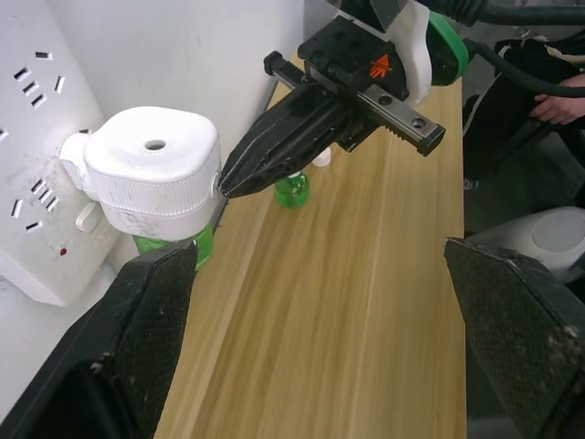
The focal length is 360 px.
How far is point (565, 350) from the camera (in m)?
0.060
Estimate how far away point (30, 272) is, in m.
0.158
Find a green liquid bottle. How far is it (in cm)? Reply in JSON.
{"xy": [293, 189], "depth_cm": 40.7}
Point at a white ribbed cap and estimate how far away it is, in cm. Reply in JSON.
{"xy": [153, 164], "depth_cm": 14.7}
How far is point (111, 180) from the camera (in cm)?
14.7
